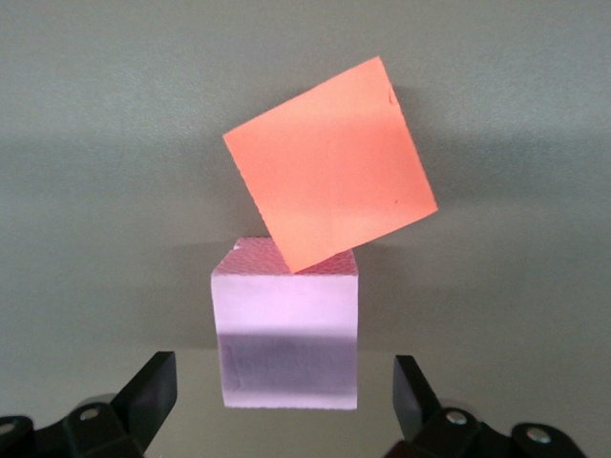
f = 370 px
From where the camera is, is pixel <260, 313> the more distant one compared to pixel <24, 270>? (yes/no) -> no
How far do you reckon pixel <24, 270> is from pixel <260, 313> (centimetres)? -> The segment joining pixel <24, 270> and pixel <260, 313> has a length of 16.1cm.
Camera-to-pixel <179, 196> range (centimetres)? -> The z-distance from the camera to pixel <179, 196> is 20.0cm.
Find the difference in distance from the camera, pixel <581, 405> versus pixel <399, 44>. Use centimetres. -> The depth of pixel <581, 405> minus the depth of pixel <399, 44> comes out to 4.7cm.
